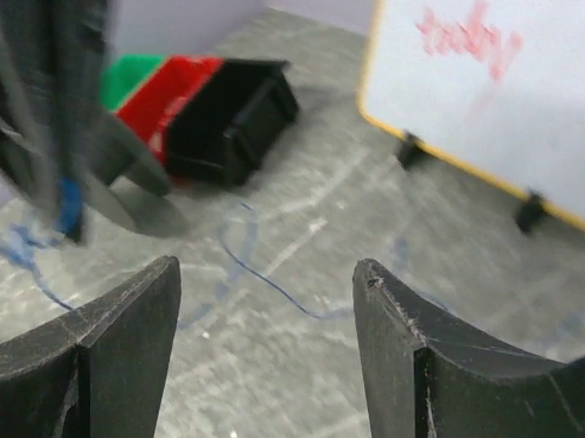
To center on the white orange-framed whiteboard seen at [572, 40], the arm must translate right.
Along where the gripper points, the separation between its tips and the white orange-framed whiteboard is 284mm.
